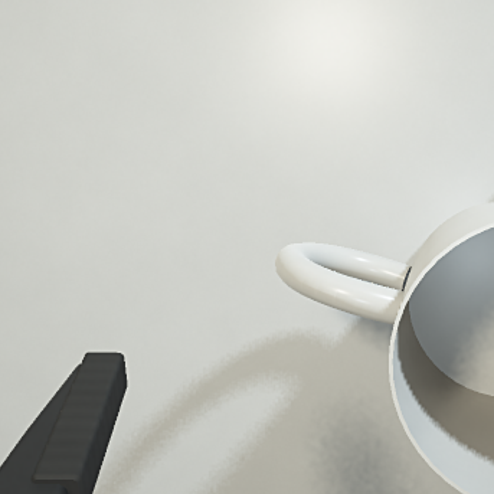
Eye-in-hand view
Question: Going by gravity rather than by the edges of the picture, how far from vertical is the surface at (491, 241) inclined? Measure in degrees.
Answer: 90

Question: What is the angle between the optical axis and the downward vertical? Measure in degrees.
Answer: 17

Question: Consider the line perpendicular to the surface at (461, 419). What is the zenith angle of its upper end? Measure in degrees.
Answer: 90

